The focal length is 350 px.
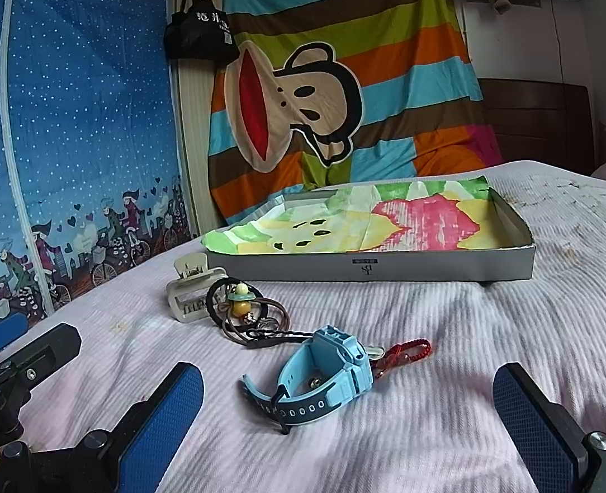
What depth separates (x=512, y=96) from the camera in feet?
4.49

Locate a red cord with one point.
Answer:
(407, 352)

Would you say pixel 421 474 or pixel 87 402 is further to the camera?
pixel 87 402

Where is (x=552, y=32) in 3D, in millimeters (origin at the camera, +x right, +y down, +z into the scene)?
(1245, -1171, 1180)

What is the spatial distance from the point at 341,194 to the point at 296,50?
139.0cm

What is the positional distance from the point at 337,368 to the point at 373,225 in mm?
300

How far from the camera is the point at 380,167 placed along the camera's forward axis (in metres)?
1.36

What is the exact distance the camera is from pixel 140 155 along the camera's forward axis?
3.598 ft

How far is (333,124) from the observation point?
1558 millimetres

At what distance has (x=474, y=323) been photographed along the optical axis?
8.69 inches

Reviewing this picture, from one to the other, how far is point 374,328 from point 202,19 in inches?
57.75

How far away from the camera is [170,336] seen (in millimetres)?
276

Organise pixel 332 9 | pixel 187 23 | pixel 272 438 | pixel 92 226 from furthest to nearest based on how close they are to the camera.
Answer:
pixel 332 9 > pixel 187 23 > pixel 92 226 > pixel 272 438

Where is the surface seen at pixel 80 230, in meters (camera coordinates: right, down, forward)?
(-0.657, -0.055, 0.857)

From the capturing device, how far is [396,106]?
4.783 feet

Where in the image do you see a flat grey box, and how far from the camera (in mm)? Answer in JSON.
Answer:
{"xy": [454, 271], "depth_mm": 290}

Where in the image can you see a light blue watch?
(326, 374)

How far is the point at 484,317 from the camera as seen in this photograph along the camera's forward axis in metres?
0.22

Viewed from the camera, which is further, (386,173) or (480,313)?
(386,173)

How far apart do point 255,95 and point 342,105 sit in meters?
0.42
